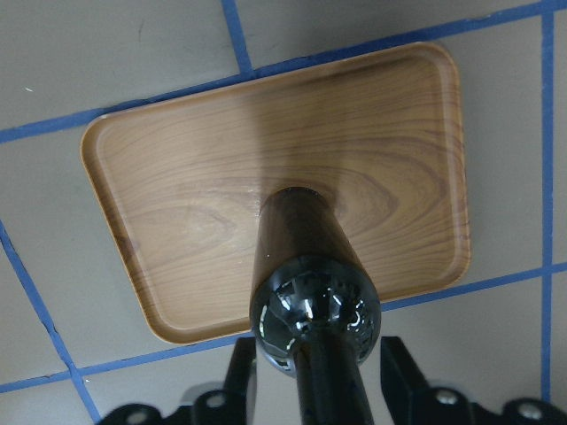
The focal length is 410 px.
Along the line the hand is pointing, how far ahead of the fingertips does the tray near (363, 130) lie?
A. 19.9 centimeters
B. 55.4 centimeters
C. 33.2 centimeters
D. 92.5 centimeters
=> A
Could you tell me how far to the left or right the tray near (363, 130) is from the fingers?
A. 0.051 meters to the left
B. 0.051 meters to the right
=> B
